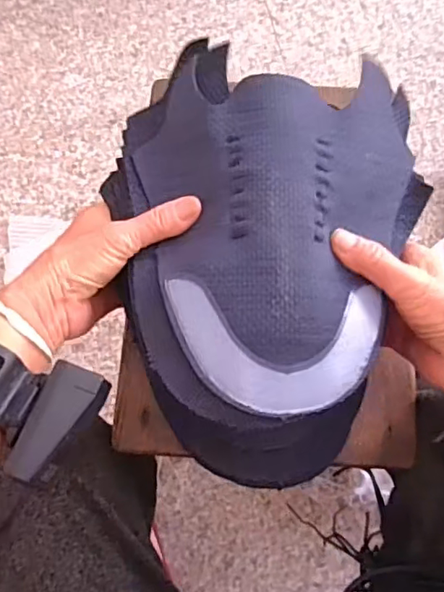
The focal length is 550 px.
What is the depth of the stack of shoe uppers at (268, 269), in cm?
37.7
